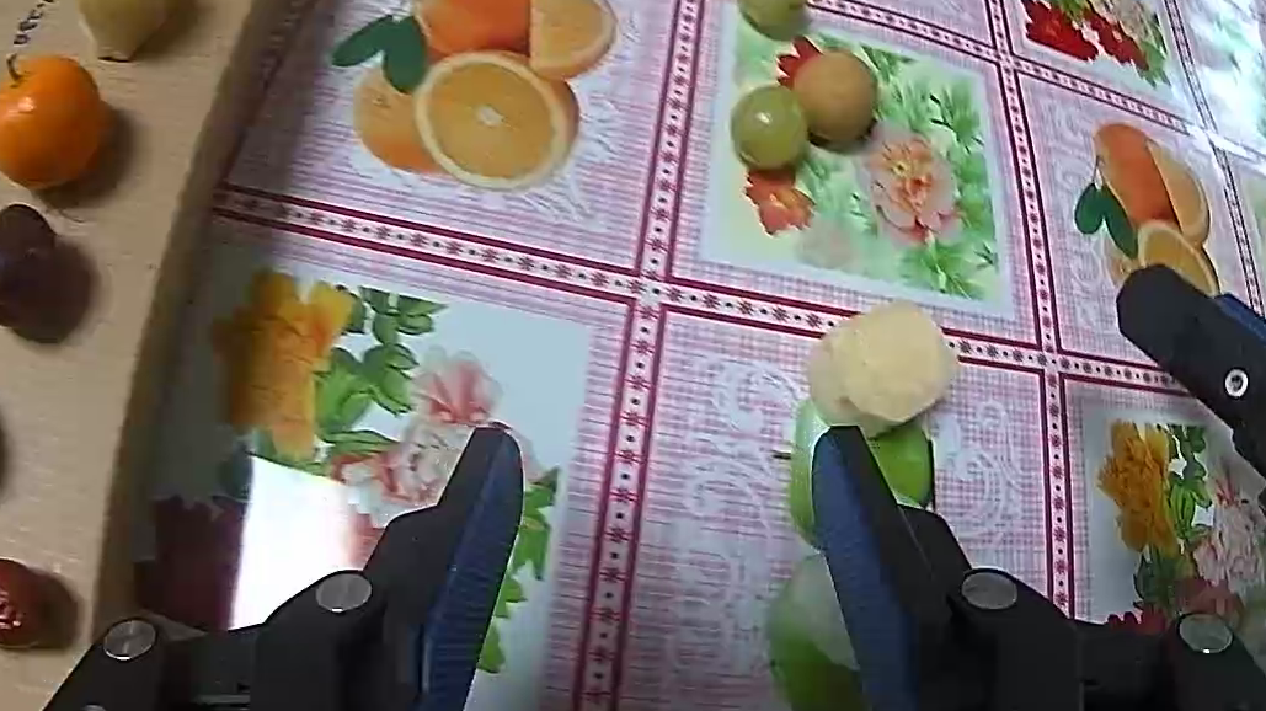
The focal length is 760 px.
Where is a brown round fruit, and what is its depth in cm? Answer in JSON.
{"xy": [836, 96], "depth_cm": 21.1}
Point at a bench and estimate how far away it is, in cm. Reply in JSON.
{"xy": [679, 231], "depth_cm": 20.2}
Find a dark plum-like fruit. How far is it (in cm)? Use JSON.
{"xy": [11, 265], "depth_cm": 12.8}
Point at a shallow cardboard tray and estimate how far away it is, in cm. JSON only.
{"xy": [236, 59], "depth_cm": 16.0}
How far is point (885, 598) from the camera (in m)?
0.080
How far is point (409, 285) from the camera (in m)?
0.179
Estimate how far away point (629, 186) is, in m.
0.205
